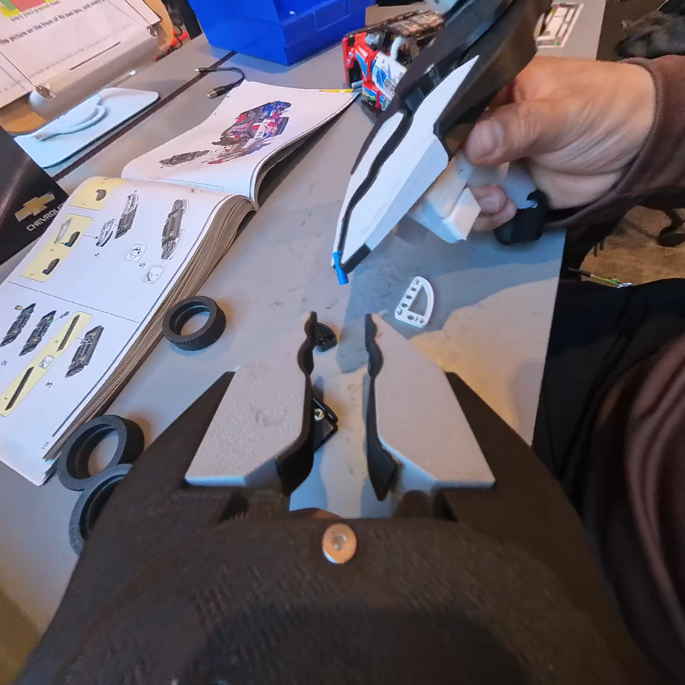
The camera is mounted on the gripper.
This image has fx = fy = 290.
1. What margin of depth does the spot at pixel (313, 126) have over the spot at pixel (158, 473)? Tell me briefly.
I'd say 26.7 cm.
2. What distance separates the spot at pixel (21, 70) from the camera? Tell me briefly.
I'd say 31.7 cm.
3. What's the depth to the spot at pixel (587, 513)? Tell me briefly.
Approximately 20.9 cm.
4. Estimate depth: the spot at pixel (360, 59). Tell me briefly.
It's about 33.8 cm away.
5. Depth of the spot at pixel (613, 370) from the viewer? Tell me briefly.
It's about 24.5 cm away.
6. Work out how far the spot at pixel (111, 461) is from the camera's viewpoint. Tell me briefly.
16.4 cm, roughly.
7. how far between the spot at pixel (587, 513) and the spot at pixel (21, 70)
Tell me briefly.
Straight line: 69.0 cm.
